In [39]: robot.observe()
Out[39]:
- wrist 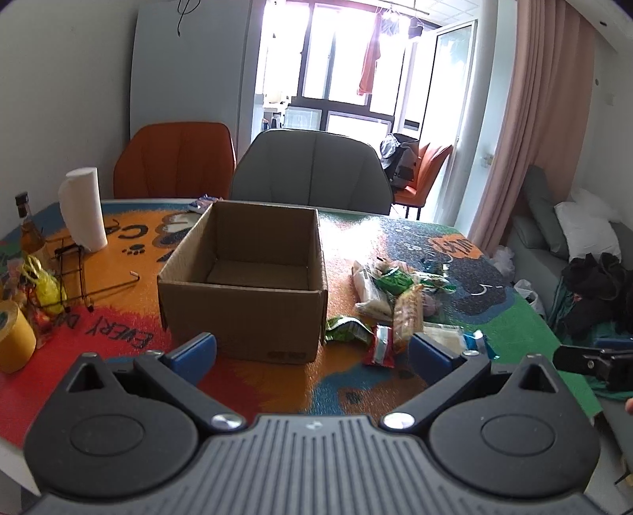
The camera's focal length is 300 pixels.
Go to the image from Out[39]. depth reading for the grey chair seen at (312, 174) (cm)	88.9
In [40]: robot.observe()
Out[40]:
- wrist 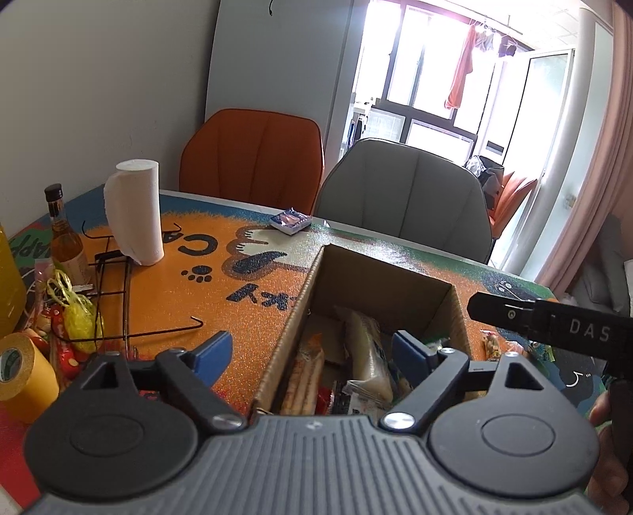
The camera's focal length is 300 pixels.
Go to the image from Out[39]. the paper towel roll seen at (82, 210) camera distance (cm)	38.0
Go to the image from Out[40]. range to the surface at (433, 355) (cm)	10.2
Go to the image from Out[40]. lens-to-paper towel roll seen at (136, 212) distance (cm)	33.2
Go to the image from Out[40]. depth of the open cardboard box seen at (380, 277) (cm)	32.7
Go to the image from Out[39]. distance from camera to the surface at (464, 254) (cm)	61.7
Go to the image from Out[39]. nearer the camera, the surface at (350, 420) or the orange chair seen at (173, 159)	surface at (350, 420)
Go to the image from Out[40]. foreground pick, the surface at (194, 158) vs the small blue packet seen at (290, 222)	small blue packet seen at (290, 222)
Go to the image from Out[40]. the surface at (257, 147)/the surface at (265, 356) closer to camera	surface at (265, 356)
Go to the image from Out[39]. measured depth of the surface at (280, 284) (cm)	41.7
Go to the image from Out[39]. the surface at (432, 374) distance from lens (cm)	10.7
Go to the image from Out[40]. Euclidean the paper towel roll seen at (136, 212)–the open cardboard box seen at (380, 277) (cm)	31.9
